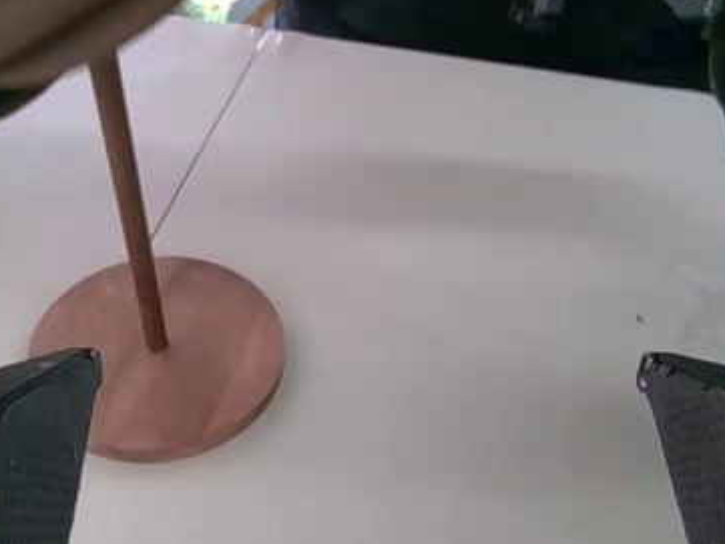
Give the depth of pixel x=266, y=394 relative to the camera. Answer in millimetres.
404 mm

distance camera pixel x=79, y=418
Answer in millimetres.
92 mm

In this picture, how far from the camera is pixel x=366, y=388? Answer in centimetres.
42.5 cm

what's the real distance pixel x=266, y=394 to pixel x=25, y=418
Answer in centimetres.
33.3 cm

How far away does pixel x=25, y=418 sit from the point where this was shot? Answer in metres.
0.075 m

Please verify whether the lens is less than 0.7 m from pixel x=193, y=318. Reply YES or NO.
YES

